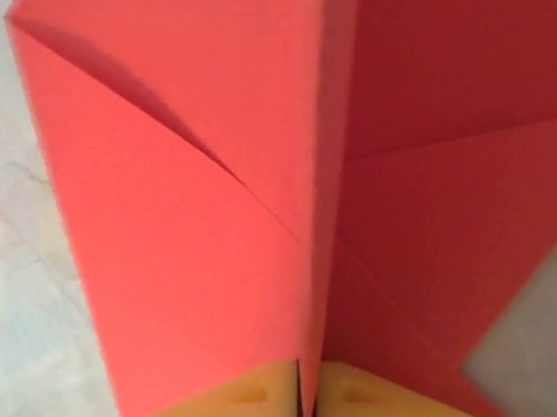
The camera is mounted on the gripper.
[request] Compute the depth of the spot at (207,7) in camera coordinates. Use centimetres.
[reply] I'd estimate 8.9 centimetres.
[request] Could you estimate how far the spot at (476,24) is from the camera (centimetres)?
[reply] Approximately 6.5 centimetres.
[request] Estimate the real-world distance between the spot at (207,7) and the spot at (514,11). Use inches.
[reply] 1.8 inches or so.
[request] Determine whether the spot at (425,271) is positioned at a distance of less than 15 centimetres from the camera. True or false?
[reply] True.
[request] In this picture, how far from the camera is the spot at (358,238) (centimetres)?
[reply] About 8.2 centimetres from the camera.
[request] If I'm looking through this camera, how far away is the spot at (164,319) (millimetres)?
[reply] I'd say 114 millimetres.
